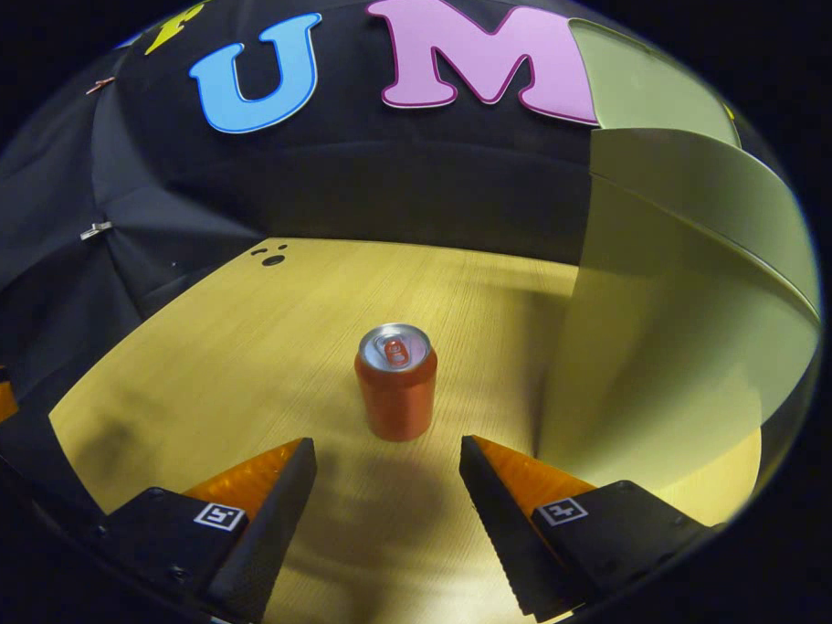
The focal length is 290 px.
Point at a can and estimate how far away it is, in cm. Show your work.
Location: (396, 360)
Endpoints: (359, 382), (434, 382)
Size in pixels = 434 − 359 = 75 px
Real size ≈ 5.5 cm
Depth = focal length × real size / size in pixels = 290 × 5.5 / 75 = 21.3 cm
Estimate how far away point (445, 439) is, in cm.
25.6
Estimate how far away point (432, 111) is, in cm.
33.2
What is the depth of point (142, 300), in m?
0.67
